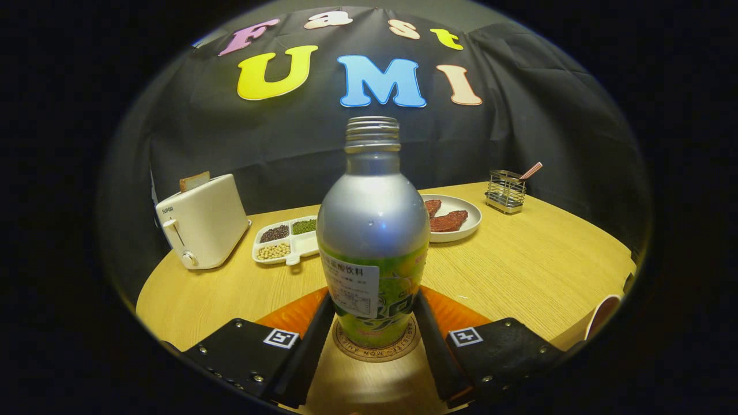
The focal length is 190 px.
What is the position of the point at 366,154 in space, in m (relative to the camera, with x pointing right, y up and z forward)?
(-0.004, 0.032, 0.084)

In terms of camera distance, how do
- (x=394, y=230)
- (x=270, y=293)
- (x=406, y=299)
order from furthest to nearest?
(x=270, y=293) → (x=406, y=299) → (x=394, y=230)

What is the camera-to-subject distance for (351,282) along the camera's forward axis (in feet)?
0.299

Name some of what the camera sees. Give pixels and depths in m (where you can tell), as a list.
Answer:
- wire holder (505, 191)
- wooden table (519, 265): 0.224 m
- round brown coaster (399, 350)
- white toaster (202, 222)
- white plate (470, 216): 0.367 m
- silver bottle (372, 219): 0.080 m

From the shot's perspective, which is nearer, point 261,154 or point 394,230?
point 394,230

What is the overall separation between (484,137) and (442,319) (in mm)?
879

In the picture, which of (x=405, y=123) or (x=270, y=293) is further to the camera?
(x=405, y=123)

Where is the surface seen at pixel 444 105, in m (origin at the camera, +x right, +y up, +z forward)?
(0.274, 0.494, 0.587)

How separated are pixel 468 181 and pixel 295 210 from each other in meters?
0.702

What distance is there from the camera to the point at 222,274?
9.02 inches

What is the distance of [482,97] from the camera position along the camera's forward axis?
1.942 feet

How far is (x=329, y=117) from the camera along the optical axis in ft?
1.636

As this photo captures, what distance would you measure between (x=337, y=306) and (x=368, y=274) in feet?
0.170

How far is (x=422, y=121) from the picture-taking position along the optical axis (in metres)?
0.594

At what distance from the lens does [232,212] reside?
1.054 feet

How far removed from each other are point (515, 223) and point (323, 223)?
1.366 ft

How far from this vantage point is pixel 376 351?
126 mm

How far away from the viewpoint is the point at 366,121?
0.266 feet
